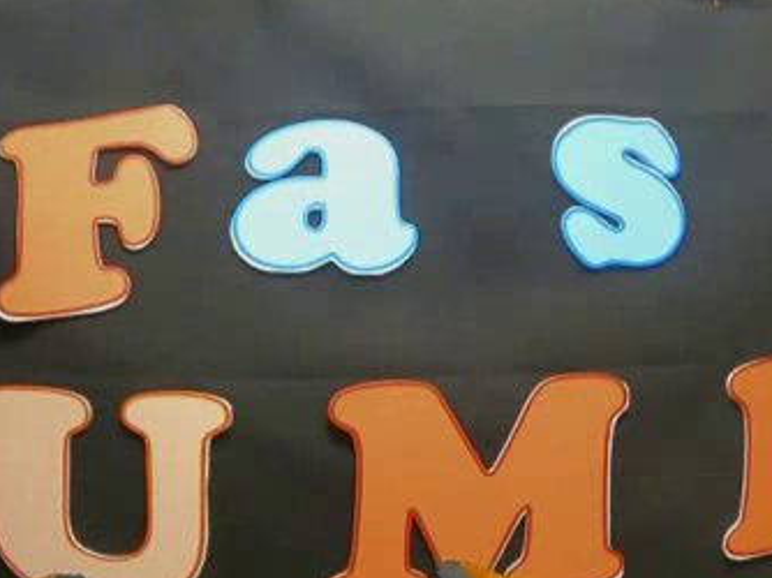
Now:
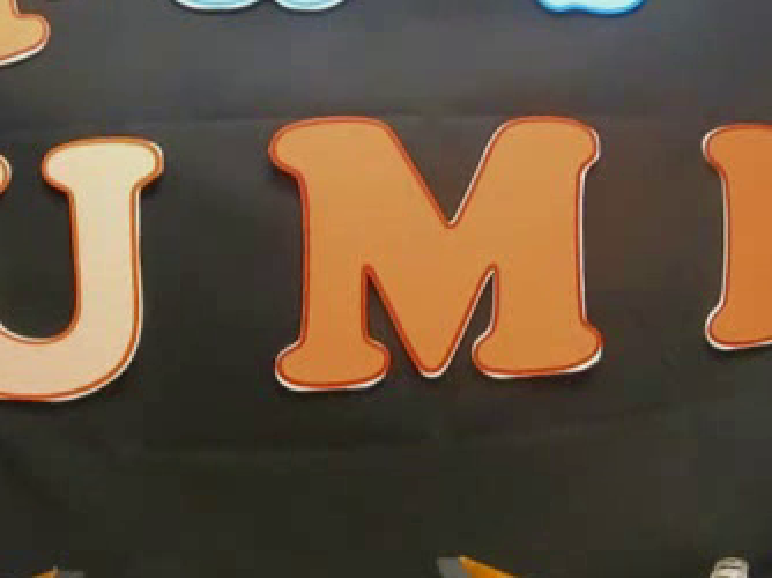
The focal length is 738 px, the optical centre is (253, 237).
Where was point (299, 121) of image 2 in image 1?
[355, 384]
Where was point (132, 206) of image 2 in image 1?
[203, 452]
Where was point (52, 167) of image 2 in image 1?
[130, 413]
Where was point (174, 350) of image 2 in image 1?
[234, 572]
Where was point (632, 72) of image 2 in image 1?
[663, 321]
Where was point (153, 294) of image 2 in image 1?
[217, 527]
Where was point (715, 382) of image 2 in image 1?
out of view
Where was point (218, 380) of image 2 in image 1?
out of view
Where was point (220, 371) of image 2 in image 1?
out of view
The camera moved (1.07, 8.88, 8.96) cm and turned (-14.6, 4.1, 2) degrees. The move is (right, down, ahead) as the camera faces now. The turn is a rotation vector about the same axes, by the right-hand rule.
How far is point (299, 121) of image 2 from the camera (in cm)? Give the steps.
In image 1: (355, 384)
Lens distortion: too large to triangulate
Depth ≈ 66.7 cm
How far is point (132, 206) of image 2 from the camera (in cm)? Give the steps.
In image 1: (203, 452)
Lens distortion: too large to triangulate
Depth ≈ 65.7 cm
